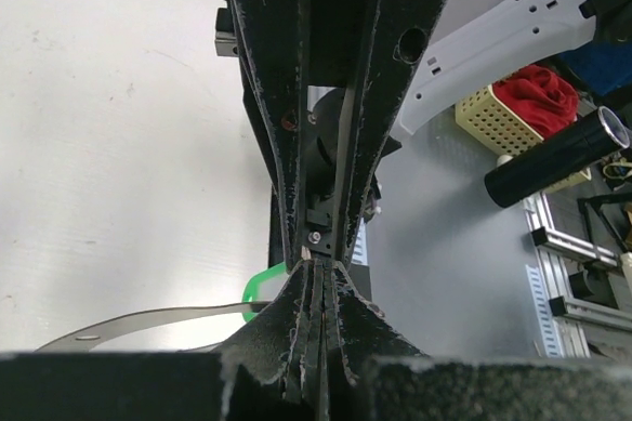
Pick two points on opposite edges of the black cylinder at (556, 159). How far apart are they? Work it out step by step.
Actual size ~ 6.3 cm
Edge pixels: (546, 140), (565, 176)
Apparent size = sqrt((565 - 546)**2 + (176 - 140)**2) = 41 px
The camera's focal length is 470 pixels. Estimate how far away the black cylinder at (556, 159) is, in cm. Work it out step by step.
Depth = focal length * actual size / apparent size = 470 * 6.3 / 41 = 72.2 cm
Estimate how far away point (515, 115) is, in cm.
78.2
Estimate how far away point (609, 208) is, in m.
3.025
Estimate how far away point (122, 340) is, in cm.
37.9
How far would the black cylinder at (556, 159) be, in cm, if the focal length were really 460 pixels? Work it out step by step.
Depth = focal length * actual size / apparent size = 460 * 6.3 / 41 = 70.7 cm
